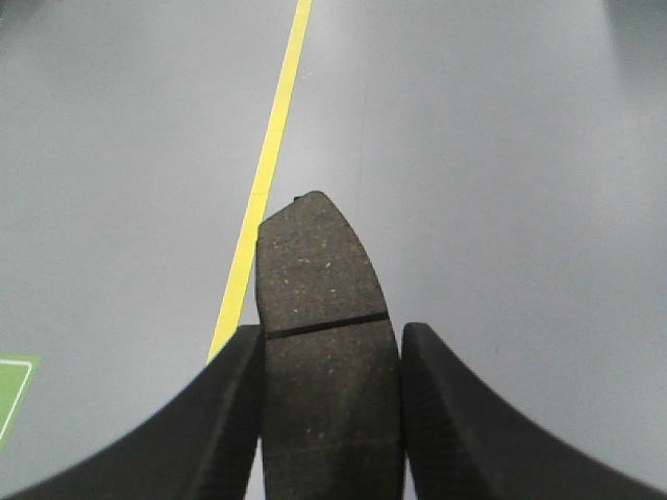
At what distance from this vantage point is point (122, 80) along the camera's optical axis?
6.298 feet

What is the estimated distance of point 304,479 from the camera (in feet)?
0.372

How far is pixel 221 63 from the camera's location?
186.2 centimetres

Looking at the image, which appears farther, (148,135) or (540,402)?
(148,135)

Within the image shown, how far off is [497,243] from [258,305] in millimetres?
1182

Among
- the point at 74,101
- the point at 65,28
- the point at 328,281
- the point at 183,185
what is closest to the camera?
the point at 328,281

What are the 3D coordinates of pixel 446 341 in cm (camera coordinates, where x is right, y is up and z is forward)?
(24.8, -24.5, 114.3)

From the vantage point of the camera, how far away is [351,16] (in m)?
1.876

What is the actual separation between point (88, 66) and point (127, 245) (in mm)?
959

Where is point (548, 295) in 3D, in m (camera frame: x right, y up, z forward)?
(0.476, -0.145, 1.156)

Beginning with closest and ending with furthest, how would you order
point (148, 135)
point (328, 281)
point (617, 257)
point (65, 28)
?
point (328, 281) < point (617, 257) < point (148, 135) < point (65, 28)

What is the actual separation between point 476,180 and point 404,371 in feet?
4.294

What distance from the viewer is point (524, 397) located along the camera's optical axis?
3.434 ft

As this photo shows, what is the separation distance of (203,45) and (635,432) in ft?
5.873

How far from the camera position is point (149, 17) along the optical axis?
2.142m

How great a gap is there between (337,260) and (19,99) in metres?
2.247

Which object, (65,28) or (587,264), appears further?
(65,28)

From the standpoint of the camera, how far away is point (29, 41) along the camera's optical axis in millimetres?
2225

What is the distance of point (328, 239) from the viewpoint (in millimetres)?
161

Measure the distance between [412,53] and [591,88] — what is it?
551 mm

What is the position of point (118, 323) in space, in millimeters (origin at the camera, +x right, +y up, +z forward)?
(-546, -236, 1315)

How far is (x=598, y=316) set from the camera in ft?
3.640

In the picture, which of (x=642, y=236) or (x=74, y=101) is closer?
(x=642, y=236)
